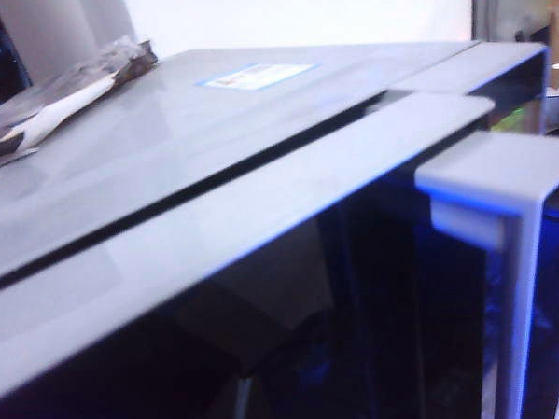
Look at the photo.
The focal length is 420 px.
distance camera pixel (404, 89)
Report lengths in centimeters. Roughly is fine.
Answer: 16
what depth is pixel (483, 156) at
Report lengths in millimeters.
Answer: 117
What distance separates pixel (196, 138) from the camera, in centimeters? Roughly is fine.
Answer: 15
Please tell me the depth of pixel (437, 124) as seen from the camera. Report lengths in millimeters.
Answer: 125
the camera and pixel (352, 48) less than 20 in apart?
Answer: yes
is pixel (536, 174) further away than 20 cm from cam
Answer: no
